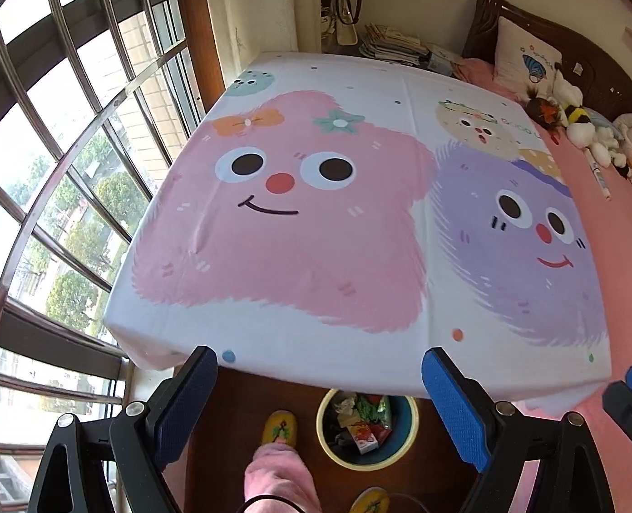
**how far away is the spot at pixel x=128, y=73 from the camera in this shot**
385 mm

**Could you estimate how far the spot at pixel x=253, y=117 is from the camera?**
417 mm

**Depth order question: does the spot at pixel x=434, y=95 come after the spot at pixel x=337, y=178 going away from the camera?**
yep

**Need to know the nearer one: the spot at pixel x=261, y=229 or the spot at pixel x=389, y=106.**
the spot at pixel x=261, y=229

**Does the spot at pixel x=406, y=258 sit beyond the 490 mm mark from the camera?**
nope

